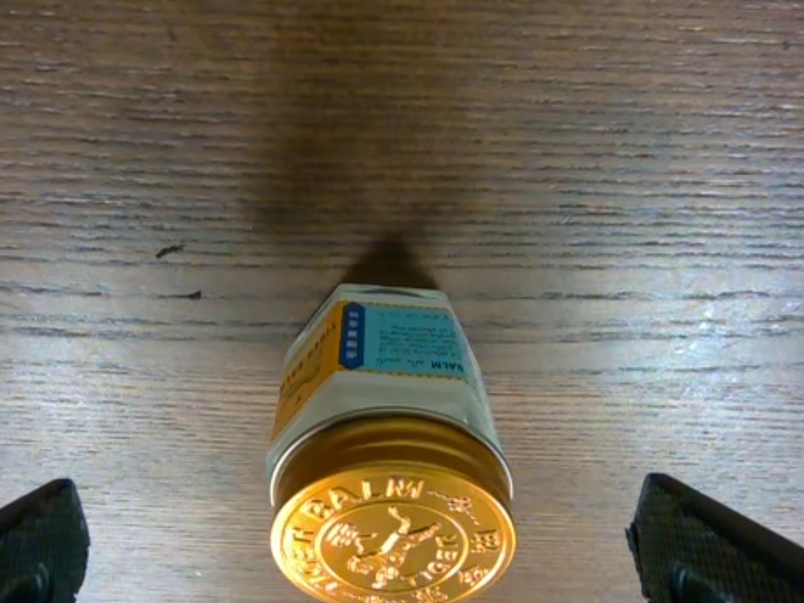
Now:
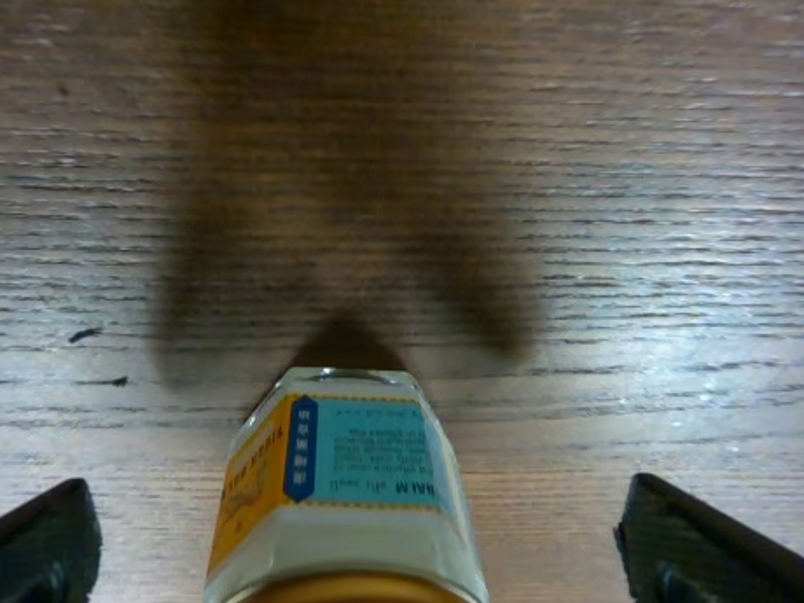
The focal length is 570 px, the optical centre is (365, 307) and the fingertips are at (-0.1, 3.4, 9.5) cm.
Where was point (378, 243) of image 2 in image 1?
[418, 171]
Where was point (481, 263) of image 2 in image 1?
[505, 190]
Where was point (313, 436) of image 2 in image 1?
[362, 328]
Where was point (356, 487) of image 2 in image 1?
[398, 362]
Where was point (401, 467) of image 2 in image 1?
[435, 351]
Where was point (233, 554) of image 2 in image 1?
[298, 412]
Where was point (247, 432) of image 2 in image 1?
[301, 340]
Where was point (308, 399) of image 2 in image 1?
[356, 304]
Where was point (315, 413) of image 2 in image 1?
[363, 313]
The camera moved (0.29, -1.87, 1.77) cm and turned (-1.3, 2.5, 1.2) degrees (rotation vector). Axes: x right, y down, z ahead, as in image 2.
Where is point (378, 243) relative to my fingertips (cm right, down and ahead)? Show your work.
Match in image 1: (418, 171)
Lens distortion: small
Without the rotation = (418, 171) rotated by (1.3, -2.5, -1.2) degrees = (390, 157)
Disparity in y = 157 - 243 = -86 px
Pixels from centre = 157 - 307 = -150 px
Depth = (focal length · move down - pixels from centre · move ahead) / disparity = (570 · (-1.87) - (-150) · 1.77) / (-86) = (-1065.9 - (-265.5)) / (-86) = -800.4 / (-86) = 9.3 cm
Right of the camera = (x - centre x) · depth / focal length = (378 - 365) · 9.3 / 570 = 0.2 cm
Down from the camera = (y - centre y) · depth / focal length = (243 - 307) · 9.3 / 570 = -1.0 cm
From the fingertips = (right, down, depth) - fingertips = (0.2, -1.0, 9.3) - (-0.1, 3.4, 9.5) = (0.3, -4.4, -0.2) cm
Would closing now pinch that exact spot? no
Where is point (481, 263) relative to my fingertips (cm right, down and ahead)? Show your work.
Match in image 1: (505, 190)
Lens distortion: small
Without the rotation = (505, 190) rotated by (1.3, -2.5, -1.2) degrees = (477, 175)
Disparity in y = 175 - 263 = -88 px
Pixels from centre = 175 - 307 = -132 px
Depth = (focal length · move down - pixels from centre · move ahead) / disparity = (570 · (-1.87) - (-132) · 1.77) / (-88) = (-1065.9 - (-233.64)) / (-88) = -832.26 / (-88) = 9.5 cm
Right of the camera = (x - centre x) · depth / focal length = (481 - 365) · 9.5 / 570 = 1.9 cm
Down from the camera = (y - centre y) · depth / focal length = (263 - 307) · 9.5 / 570 = -0.7 cm
From the fingertips = (right, down, depth) - fingertips = (1.9, -0.7, 9.5) - (-0.1, 3.4, 9.5) = (2.0, -4.1, 0.0) cm
Would closing now pinch that exact spot? no
